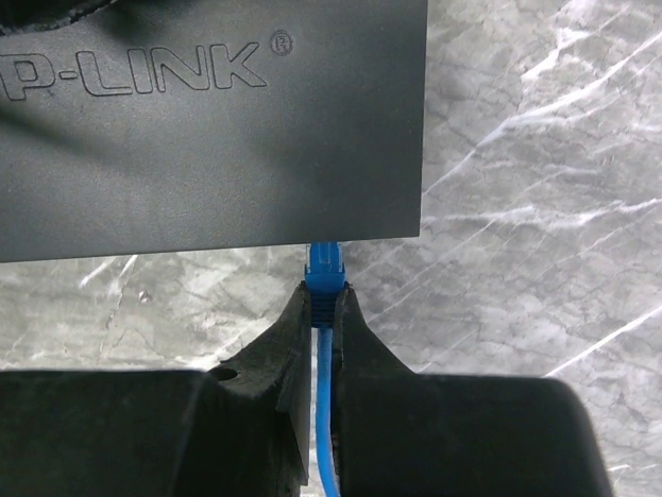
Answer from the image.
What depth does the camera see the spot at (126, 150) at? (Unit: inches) about 4.4 in
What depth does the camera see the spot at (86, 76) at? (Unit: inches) about 4.1 in
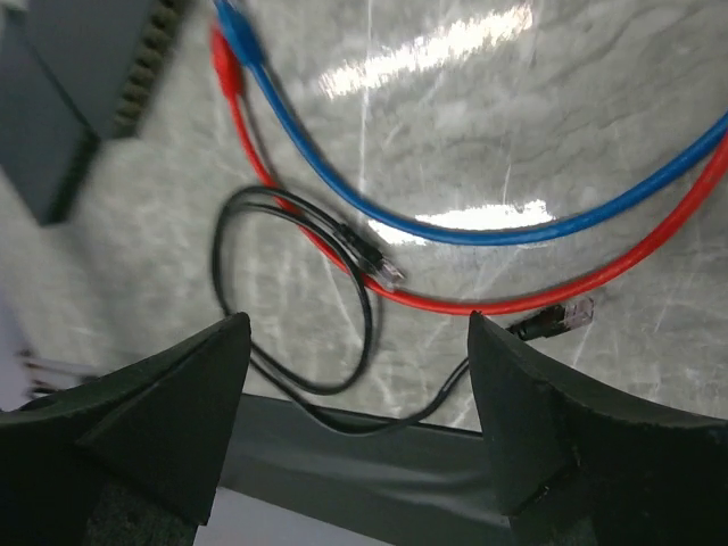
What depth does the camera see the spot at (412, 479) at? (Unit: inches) about 11.9 in
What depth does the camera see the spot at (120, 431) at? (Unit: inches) about 2.9 in
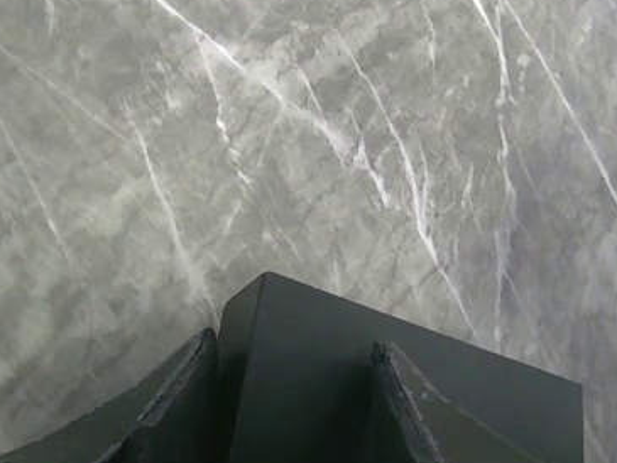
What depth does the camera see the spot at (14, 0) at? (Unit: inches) about 6.8 in
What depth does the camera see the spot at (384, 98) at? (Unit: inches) about 8.8 in
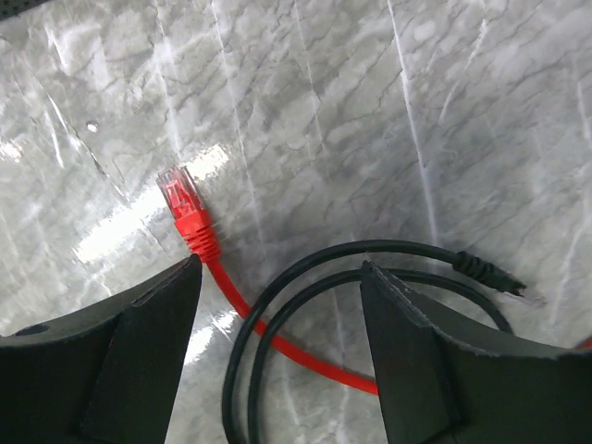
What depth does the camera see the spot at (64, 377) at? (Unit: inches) about 2.5 in
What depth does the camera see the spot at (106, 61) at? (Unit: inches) about 6.1 in
